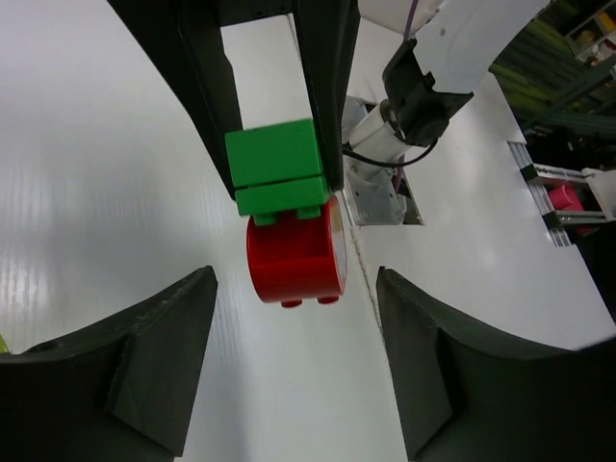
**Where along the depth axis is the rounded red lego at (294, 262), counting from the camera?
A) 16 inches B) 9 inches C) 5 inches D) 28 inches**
C

